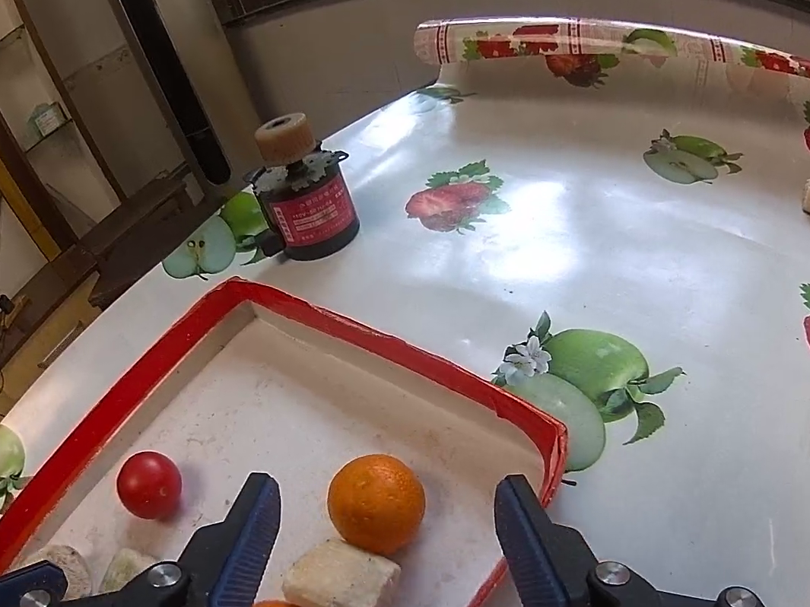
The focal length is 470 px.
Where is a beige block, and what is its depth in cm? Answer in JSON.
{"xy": [341, 584], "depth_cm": 13.3}
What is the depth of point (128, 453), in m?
0.230
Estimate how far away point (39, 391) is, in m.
0.263
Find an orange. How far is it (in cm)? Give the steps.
Pixel: (375, 503)
Opposite edges: (328, 486), (423, 518)
Size in the image = √((423 − 328)² + (518 − 486)²) = 100 px
True size ≈ 3.4 cm
Depth = focal length × true size ÷ size in the image = 470 × 3.4 ÷ 100 = 16.0 cm
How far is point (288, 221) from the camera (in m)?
0.281
